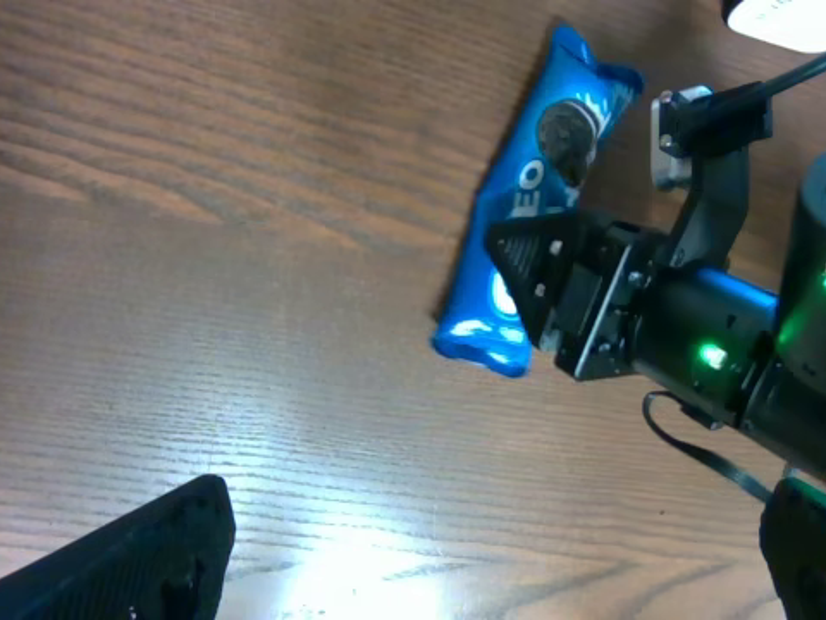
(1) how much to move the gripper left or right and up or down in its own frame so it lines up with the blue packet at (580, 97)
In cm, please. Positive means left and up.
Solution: (-4.7, 4.3)
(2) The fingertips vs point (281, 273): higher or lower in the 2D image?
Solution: lower
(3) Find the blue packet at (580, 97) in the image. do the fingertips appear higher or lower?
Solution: lower
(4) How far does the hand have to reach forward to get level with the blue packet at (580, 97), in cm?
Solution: 25.8
